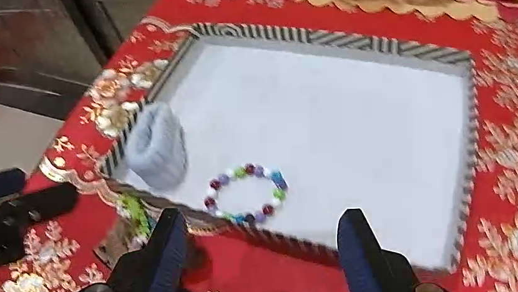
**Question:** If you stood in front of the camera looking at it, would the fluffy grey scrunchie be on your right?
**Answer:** yes

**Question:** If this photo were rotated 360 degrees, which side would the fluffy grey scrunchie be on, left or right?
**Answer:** left

